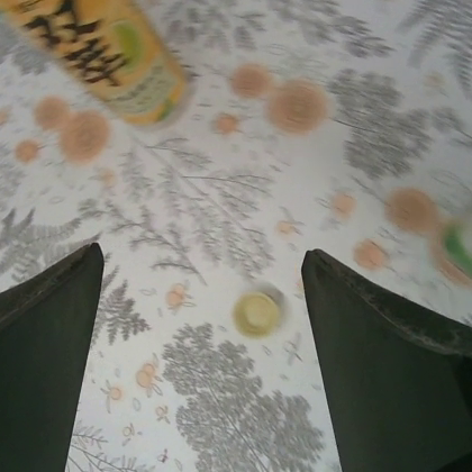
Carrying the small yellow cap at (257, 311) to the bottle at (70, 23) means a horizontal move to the left in the frame.
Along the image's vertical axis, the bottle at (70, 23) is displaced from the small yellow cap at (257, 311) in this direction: up.
